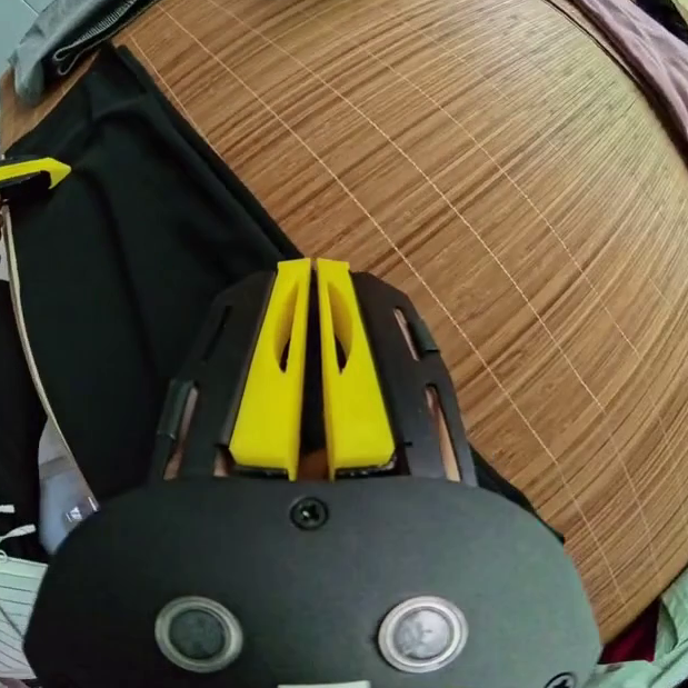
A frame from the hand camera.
How far away from the viewer does the spot at pixel (299, 29) sit? Its depth is about 23.4 cm.
Tell me how far into the scene the spot at pixel (418, 86) sits, measured from the camera. It's 23.0 cm away.
Depth reading at the spot at pixel (546, 428)? The spot at pixel (546, 428) sits about 23.7 cm away.
Would you say the spot at pixel (469, 335) lies more than 40 cm from where the camera is? Answer yes or no. no
How far apart, point to point, are the spot at pixel (546, 428) and the spot at pixel (450, 302)? About 14.1 cm apart.
